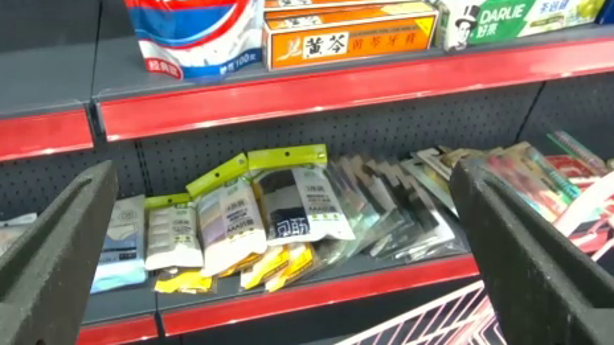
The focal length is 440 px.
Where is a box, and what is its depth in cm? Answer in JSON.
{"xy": [330, 37], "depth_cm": 44.8}
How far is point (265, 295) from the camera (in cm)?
74.1
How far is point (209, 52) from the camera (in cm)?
43.1
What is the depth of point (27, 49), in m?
0.53
